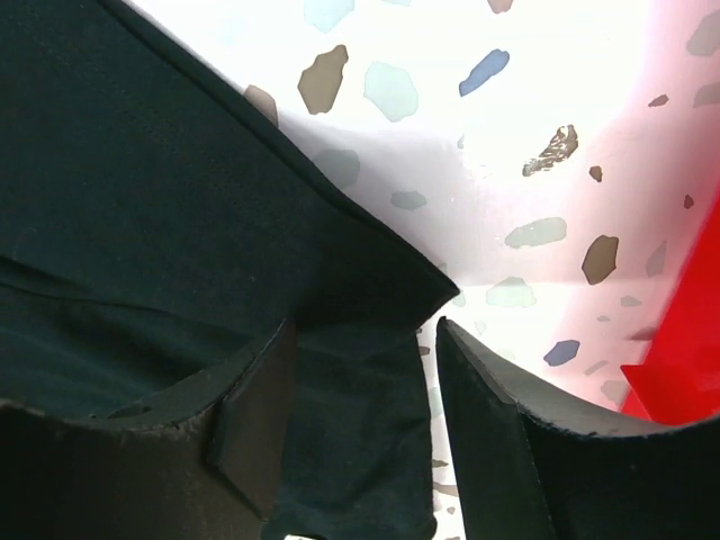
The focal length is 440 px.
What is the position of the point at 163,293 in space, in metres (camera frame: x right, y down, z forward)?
(-0.072, 0.006, 0.155)

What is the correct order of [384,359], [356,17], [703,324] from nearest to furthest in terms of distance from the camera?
[356,17]
[703,324]
[384,359]

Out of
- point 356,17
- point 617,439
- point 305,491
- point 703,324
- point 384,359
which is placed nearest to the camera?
point 617,439

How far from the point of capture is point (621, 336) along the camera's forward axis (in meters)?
0.179

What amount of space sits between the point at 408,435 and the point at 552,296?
90 mm

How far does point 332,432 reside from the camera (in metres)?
0.203

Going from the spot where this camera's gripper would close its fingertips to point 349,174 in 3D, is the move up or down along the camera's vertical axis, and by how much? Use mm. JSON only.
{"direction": "up", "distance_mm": 51}

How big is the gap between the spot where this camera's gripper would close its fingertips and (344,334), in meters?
0.019

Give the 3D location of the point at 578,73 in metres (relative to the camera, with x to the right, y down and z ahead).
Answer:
(0.060, -0.058, 0.125)

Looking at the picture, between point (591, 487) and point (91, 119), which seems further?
point (91, 119)

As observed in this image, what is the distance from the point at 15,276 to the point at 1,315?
18mm

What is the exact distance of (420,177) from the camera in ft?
0.471

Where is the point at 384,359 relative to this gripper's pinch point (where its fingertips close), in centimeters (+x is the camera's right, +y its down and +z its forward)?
(0.7, 1.5, 2.9)

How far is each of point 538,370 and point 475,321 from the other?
4.1cm

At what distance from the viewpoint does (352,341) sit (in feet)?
0.553

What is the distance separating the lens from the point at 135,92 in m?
0.126

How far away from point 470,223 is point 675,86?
70mm

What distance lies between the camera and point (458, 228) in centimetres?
15.3

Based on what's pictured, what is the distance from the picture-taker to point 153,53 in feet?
0.398

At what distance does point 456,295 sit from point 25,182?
147 millimetres

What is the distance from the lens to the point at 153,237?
0.147 m

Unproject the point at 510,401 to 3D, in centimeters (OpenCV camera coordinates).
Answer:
(2.6, 2.3, 8.0)

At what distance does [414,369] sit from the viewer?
7.20 inches

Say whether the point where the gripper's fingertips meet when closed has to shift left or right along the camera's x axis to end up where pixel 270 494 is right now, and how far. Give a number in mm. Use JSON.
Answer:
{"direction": "left", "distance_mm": 24}

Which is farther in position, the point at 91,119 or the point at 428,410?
the point at 428,410

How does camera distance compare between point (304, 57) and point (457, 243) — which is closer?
point (304, 57)

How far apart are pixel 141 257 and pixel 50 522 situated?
12.2 cm
